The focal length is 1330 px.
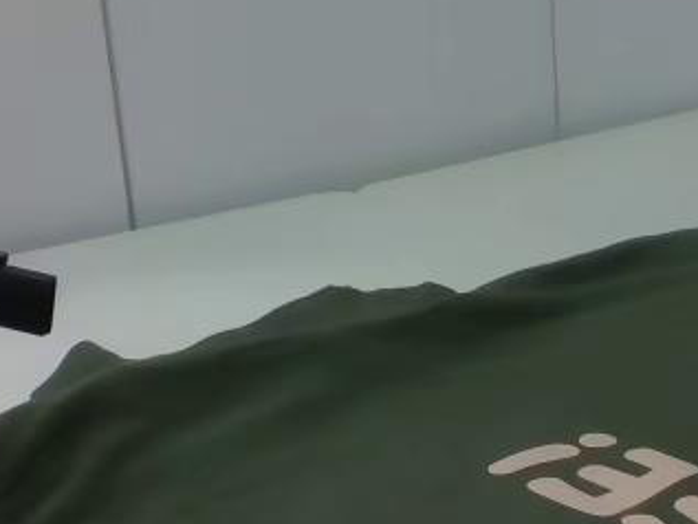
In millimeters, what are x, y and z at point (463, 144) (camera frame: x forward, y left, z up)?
(1064, -92, 95)

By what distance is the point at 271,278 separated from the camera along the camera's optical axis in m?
0.754

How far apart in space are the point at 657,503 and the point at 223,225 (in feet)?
1.706

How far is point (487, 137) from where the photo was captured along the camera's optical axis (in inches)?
42.36

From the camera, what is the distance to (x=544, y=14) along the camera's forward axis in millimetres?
1086

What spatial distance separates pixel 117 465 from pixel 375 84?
0.580m

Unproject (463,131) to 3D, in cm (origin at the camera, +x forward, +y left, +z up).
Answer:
(106.2, -9.2, 10.5)

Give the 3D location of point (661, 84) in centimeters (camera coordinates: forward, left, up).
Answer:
(116.1, -27.5, 15.6)

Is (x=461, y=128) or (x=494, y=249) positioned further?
(x=461, y=128)

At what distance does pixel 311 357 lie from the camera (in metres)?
0.540

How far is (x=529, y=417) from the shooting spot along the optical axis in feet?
1.643

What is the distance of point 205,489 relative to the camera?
0.459 meters

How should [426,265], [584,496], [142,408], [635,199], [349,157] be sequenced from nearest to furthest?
[584,496], [142,408], [426,265], [635,199], [349,157]

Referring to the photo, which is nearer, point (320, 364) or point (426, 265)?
point (320, 364)

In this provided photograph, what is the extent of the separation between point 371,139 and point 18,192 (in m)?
0.272

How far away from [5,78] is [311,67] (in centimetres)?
22.4

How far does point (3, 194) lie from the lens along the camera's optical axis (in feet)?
2.890

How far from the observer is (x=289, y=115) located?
3.209 feet

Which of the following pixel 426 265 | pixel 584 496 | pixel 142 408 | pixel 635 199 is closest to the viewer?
pixel 584 496

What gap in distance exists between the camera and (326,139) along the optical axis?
0.997 meters

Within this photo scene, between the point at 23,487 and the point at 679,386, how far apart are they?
0.811 feet

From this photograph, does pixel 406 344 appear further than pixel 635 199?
No

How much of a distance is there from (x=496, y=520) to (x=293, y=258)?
39.1cm
